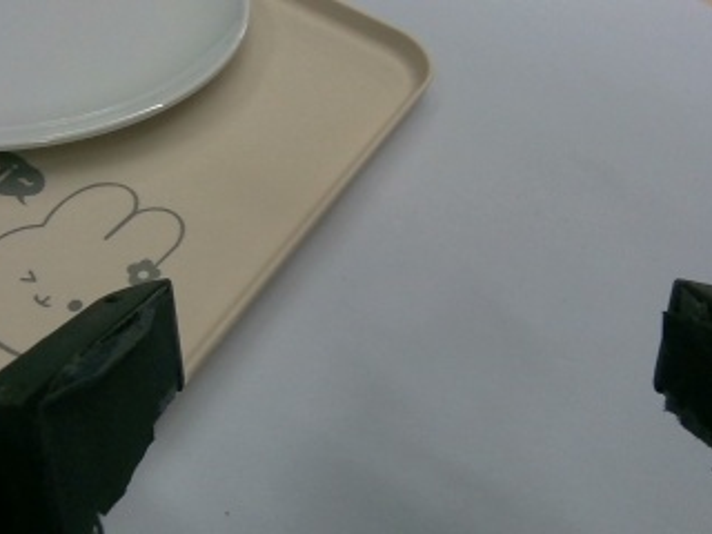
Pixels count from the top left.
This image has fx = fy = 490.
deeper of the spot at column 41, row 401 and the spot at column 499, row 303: spot at column 499, row 303
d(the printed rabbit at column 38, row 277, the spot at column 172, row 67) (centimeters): 12
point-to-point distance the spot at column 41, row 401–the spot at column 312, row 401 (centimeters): 11
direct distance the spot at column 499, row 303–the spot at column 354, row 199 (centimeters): 7
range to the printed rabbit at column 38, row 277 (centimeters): 17
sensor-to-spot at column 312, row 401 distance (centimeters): 16
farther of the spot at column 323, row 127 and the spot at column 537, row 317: spot at column 323, row 127
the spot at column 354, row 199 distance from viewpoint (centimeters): 21
